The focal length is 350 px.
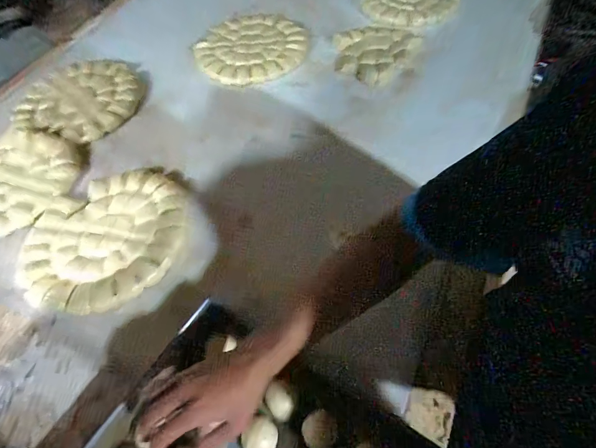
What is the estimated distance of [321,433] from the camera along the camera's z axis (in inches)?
18.22

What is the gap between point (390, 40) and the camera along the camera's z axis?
916mm

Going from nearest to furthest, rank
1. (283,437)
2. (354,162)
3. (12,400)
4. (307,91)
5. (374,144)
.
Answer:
(283,437)
(12,400)
(354,162)
(307,91)
(374,144)

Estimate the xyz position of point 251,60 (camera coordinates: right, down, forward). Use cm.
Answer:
(-11.4, -40.3, 86.4)

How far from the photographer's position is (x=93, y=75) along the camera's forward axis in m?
0.88

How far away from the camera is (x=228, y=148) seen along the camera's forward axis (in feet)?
2.86

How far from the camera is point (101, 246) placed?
614 millimetres

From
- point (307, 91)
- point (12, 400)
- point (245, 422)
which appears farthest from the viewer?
point (307, 91)

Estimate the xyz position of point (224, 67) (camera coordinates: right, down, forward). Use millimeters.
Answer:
(-186, -396, 881)

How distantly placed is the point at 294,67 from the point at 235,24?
0.21 meters

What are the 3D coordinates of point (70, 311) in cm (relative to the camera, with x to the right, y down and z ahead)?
(-37.0, 14.2, 56.5)

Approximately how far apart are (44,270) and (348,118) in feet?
2.52

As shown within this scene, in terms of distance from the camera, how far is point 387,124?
1.00 m

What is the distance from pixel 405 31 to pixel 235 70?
0.46 meters

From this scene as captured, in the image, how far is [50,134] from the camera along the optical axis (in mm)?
757

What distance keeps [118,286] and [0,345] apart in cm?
20.6

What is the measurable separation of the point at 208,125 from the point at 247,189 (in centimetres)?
24.2

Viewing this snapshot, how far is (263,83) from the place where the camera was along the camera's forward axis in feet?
2.84

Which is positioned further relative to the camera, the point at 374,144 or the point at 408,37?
the point at 374,144

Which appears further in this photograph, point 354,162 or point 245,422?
point 354,162

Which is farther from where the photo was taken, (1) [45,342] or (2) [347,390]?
(1) [45,342]

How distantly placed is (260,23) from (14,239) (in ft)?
2.57

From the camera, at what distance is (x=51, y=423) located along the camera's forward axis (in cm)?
50.3
